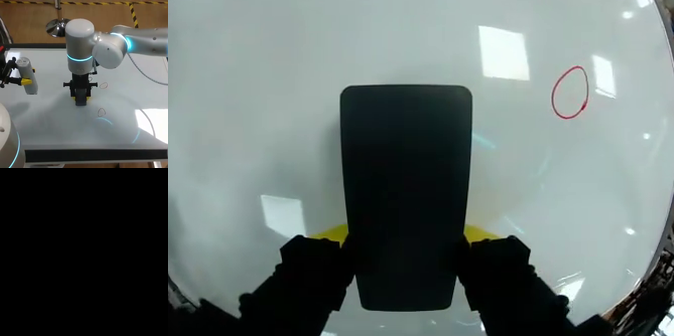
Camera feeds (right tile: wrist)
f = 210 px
Question: For my lab report, what is the width of the black eraser near (407, 185)? Tell me briefly.
Answer: Best guess: 1.9 inches.

